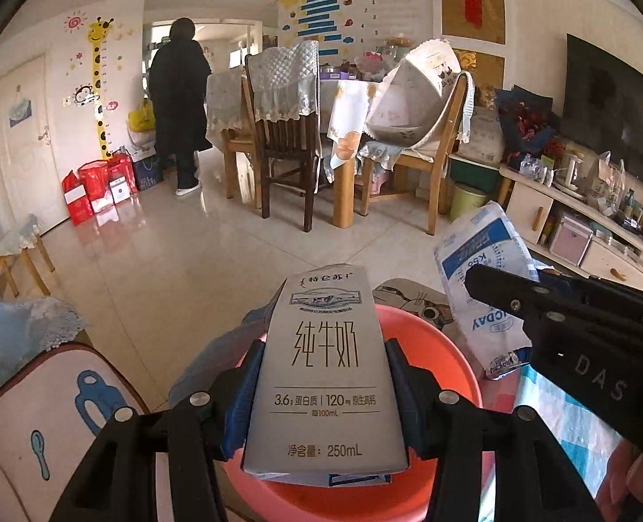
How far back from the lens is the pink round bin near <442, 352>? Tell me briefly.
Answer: 0.24 metres from the camera.
